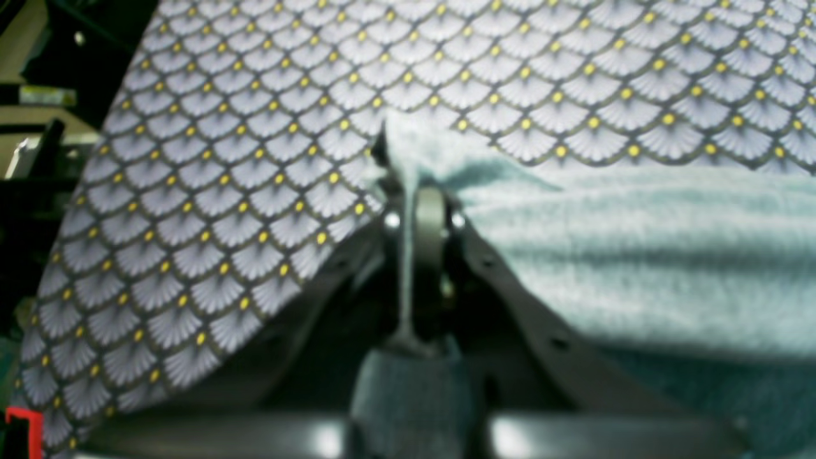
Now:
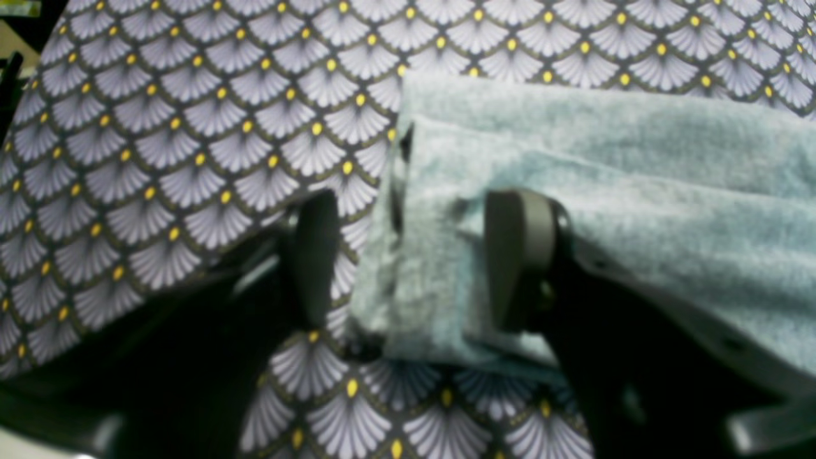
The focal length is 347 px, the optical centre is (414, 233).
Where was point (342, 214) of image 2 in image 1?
hidden
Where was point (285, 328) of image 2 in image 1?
on the gripper
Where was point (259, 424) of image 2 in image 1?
out of view
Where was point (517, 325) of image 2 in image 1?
on the gripper
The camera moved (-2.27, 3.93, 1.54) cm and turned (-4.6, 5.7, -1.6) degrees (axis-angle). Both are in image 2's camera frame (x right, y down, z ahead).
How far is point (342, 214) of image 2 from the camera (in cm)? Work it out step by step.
Match in image 1: hidden, so can't triangulate
Estimated depth ≈ 16.5 cm
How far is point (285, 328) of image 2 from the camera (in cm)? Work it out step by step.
Match in image 1: it moves with the camera, so can't triangulate
Estimated depth ≈ 8.9 cm
